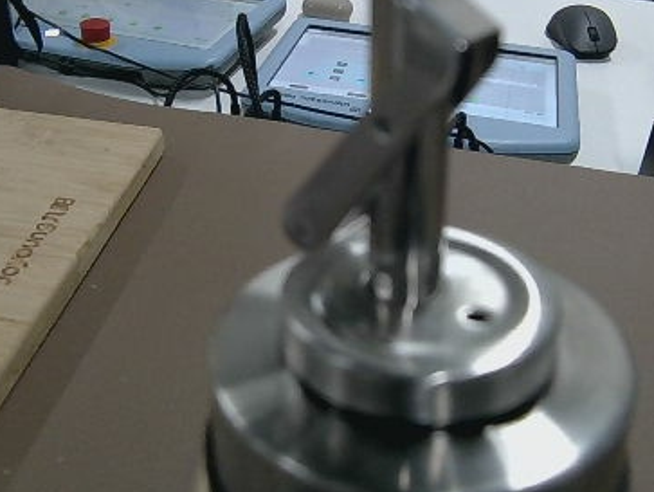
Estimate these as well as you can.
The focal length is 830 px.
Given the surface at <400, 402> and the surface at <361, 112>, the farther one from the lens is the surface at <361, 112>.
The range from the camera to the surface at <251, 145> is 20.0 in.
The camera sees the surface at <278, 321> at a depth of 7.4 in.
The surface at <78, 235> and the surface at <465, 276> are 10.0 in apart.
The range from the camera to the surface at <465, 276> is 7.4 in.
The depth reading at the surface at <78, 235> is 15.5 in.
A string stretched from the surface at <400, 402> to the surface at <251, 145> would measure 14.1 in.
